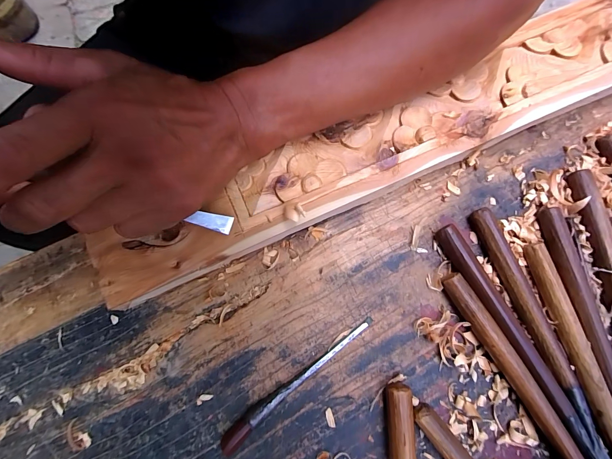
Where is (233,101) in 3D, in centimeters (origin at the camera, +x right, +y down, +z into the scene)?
(-5.1, -9.0, 20.8)

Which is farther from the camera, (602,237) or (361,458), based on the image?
(602,237)

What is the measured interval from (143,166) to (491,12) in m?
0.255

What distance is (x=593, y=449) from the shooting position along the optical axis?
0.208 metres

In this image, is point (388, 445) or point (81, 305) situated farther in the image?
point (81, 305)

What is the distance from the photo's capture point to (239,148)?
0.219 metres

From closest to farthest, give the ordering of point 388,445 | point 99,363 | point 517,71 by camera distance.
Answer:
1. point 388,445
2. point 99,363
3. point 517,71

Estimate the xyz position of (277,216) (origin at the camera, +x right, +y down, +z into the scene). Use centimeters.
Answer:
(-2.2, -1.0, 23.7)

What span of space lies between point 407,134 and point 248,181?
5.65 inches

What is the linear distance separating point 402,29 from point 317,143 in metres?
0.101

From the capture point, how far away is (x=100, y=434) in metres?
0.226

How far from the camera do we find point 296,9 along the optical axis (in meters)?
0.249

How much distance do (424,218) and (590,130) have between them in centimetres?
19.3

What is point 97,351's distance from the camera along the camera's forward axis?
0.241m

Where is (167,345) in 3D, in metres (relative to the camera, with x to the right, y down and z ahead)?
(-0.113, 0.095, 0.242)

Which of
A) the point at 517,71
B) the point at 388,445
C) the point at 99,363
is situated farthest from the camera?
the point at 517,71

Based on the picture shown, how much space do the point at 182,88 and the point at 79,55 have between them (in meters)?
0.054

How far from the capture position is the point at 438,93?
26.5 cm

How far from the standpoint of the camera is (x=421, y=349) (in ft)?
0.776

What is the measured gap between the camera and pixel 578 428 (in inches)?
8.21

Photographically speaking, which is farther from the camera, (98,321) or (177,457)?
(98,321)

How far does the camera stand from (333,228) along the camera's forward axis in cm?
26.2

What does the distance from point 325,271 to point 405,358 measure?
3.78 inches
